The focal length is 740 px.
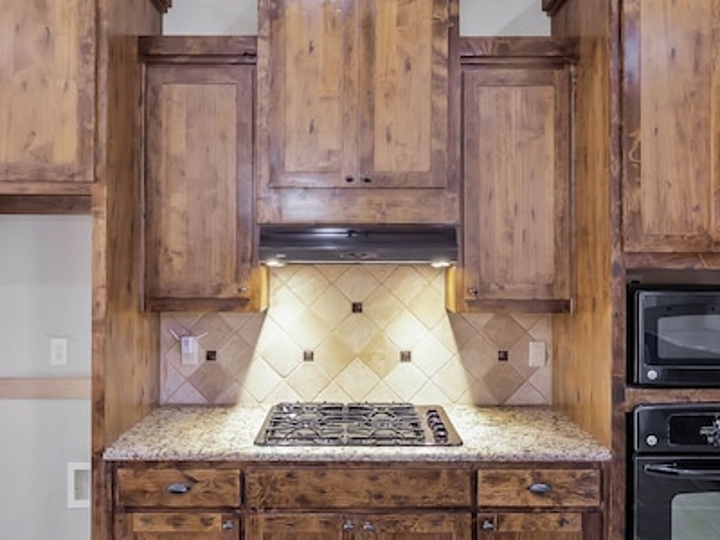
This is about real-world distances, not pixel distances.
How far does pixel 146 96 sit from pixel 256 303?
872 mm

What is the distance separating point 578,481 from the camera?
2.41 meters

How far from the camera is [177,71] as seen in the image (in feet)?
8.92

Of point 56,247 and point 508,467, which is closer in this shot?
point 508,467

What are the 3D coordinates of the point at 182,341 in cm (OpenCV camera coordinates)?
(-73, 29, 308)

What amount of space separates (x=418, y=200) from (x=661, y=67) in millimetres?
893

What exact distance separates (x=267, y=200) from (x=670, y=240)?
1.34m

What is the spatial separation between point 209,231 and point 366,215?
1.95 ft

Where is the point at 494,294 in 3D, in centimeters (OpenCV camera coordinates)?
(50, 9, 276)

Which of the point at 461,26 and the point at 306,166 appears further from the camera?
the point at 461,26

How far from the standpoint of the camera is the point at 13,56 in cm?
233

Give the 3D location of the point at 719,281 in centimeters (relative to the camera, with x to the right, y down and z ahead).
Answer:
(141, 4, 293)

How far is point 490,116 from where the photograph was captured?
2.71m

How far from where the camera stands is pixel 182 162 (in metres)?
2.74

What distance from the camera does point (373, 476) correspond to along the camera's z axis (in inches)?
95.0

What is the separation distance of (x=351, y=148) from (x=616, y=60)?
91 centimetres

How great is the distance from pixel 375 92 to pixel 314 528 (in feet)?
4.84

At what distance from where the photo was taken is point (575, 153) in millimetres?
2697

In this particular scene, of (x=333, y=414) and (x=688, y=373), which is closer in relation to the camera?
(x=688, y=373)

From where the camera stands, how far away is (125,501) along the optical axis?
7.90ft

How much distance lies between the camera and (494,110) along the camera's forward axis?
2716mm
